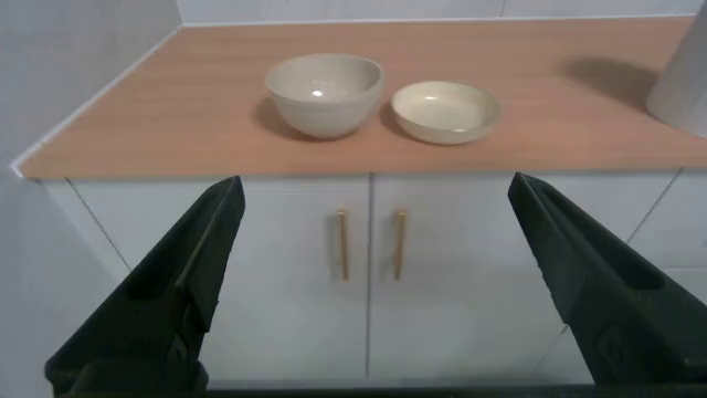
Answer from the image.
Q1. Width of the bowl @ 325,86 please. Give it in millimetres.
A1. 125 mm

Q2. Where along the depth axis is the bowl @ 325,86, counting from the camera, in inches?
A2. 20.1 in

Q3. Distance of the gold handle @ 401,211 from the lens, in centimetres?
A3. 51.1 cm

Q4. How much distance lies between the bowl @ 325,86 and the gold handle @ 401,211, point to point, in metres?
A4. 0.209 m

